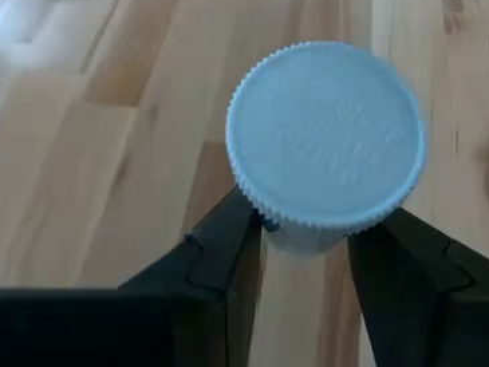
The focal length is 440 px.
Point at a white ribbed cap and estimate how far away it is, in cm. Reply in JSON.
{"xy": [326, 130], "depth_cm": 6.7}
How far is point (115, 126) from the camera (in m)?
0.250
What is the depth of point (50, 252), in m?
0.213
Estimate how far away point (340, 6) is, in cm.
28.5
